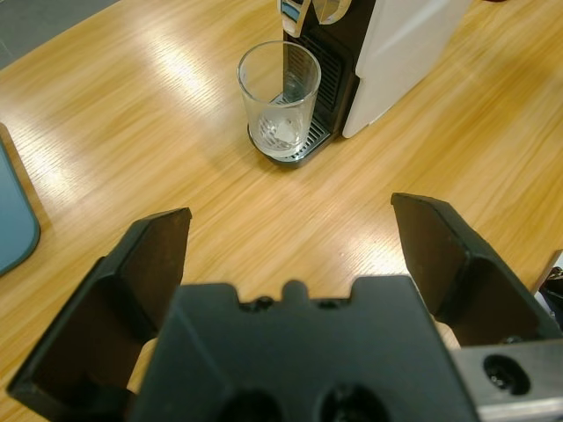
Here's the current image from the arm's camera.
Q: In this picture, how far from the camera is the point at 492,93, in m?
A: approximately 0.370 metres
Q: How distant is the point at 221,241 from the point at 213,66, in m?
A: approximately 0.253 metres
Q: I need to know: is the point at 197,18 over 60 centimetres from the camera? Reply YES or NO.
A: NO
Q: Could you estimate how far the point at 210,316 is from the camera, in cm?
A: approximately 5.3 centimetres
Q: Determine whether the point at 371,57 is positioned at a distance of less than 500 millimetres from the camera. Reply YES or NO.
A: YES
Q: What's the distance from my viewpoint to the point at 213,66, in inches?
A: approximately 14.3 inches
